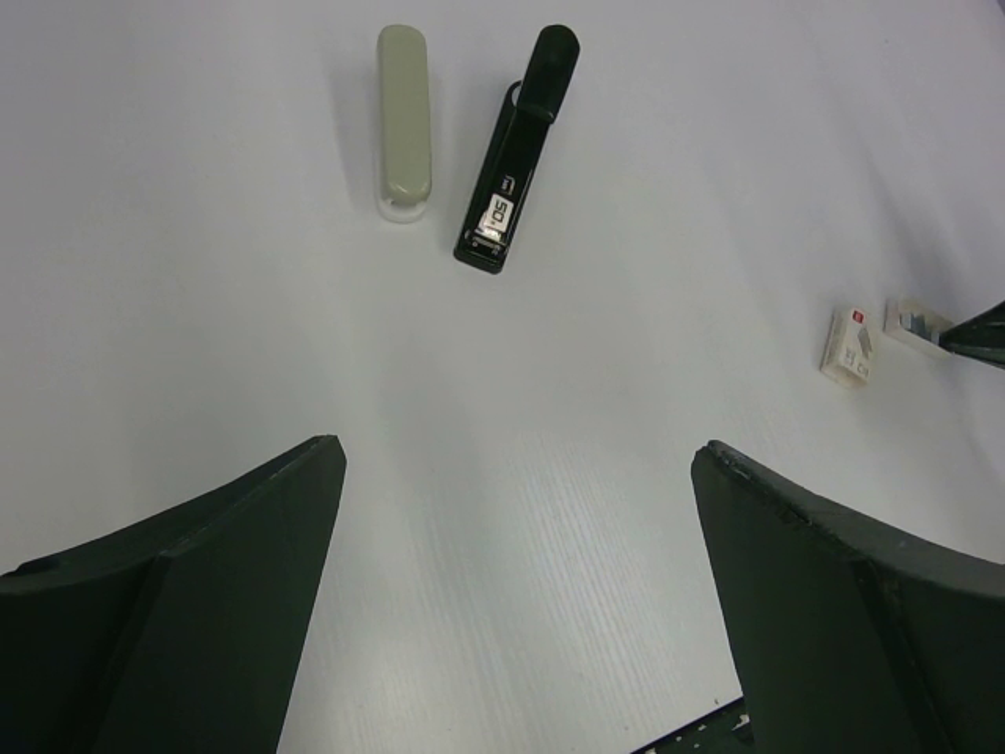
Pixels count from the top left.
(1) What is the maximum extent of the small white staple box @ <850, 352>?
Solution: I'd say 2.4 inches.
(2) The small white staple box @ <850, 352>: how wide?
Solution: The small white staple box @ <850, 352>: about 1.3 inches.
